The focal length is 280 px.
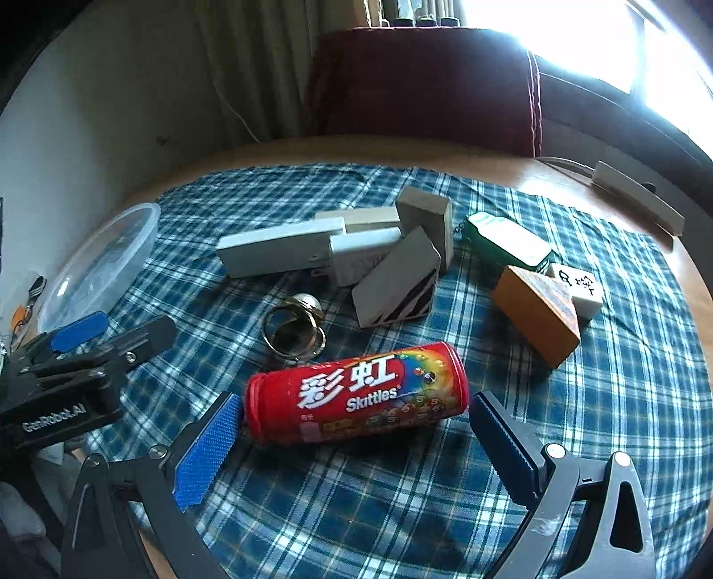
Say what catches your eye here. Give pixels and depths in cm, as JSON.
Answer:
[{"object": "mahjong tile", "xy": [577, 290], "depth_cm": 13.7}]

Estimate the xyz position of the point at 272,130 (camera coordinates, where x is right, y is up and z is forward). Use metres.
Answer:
(-0.249, 0.527, 0.638)

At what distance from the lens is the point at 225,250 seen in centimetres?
17.5

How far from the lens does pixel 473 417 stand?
0.10 metres

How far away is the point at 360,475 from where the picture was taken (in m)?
0.11

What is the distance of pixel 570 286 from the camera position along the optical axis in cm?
13.9

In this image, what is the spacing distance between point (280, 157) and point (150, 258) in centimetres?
24.4

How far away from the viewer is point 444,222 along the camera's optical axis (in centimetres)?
13.5

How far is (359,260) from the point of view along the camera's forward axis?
0.531ft

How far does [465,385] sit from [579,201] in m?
0.34

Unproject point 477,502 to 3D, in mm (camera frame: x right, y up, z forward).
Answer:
(56, -89, 96)

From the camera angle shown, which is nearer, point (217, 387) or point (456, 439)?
point (456, 439)

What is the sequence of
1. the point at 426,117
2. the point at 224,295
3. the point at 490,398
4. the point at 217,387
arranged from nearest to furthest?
the point at 490,398, the point at 217,387, the point at 224,295, the point at 426,117

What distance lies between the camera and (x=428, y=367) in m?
0.11

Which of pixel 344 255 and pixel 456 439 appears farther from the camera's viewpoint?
pixel 344 255

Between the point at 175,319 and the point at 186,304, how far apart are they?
1.5cm

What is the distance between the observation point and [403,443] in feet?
0.39

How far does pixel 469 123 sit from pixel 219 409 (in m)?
0.50
